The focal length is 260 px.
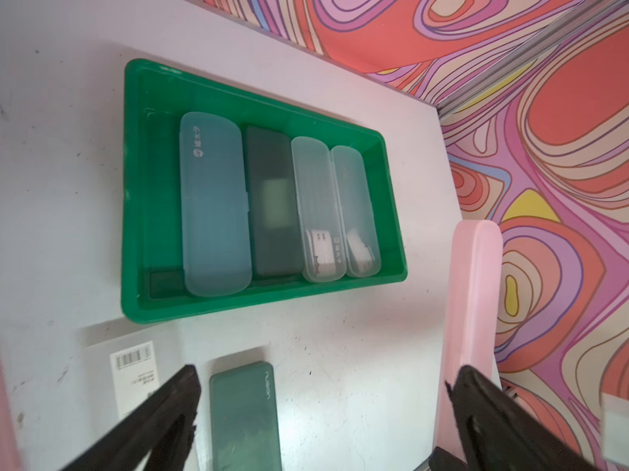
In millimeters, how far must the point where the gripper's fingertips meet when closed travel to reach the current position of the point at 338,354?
320

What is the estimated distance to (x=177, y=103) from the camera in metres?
0.32

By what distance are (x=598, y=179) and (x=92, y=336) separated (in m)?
0.83

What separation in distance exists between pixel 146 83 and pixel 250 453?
386 millimetres

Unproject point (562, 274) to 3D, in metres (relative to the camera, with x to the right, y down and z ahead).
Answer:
(0.540, 0.079, 0.550)

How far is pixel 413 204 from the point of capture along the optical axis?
0.57 meters

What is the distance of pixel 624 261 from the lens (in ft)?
1.55

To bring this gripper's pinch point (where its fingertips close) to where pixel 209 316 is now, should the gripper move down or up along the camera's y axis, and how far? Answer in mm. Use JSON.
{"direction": "down", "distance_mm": 40}

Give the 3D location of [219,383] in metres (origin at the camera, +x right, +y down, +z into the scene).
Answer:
(-0.100, 0.148, 0.288)

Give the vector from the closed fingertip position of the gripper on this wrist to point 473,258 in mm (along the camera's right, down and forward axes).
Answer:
(115, -33, 98)

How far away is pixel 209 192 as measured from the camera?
32.5 cm

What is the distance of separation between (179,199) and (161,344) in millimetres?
152

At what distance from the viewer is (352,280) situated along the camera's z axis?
1.176 ft

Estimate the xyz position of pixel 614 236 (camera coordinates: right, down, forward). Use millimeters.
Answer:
(579, 1, 483)

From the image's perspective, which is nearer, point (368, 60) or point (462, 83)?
point (368, 60)

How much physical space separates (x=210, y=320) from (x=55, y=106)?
0.863 ft

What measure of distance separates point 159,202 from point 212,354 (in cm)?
17.4

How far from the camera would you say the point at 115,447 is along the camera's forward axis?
0.06 m

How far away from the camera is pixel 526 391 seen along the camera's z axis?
0.61m

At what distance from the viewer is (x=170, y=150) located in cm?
32.8

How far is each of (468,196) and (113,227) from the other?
2.554 ft

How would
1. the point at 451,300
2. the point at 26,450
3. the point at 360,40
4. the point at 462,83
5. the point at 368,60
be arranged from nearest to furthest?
the point at 451,300 < the point at 26,450 < the point at 360,40 < the point at 368,60 < the point at 462,83

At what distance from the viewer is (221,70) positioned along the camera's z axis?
0.39 metres

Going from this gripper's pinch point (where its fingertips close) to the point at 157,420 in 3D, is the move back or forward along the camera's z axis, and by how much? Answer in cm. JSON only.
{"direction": "back", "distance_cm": 2.0}

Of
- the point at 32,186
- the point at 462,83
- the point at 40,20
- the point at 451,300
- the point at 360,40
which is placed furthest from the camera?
the point at 462,83

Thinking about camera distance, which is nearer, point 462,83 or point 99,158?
point 99,158
